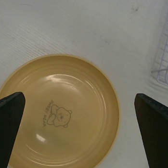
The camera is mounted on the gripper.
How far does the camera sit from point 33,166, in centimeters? 29.9 cm
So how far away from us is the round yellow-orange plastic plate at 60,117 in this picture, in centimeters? 31.4 cm
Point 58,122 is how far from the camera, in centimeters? 31.3 cm
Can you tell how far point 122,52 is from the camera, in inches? 13.6 in
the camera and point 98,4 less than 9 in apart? no
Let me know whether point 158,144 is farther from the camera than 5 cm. yes
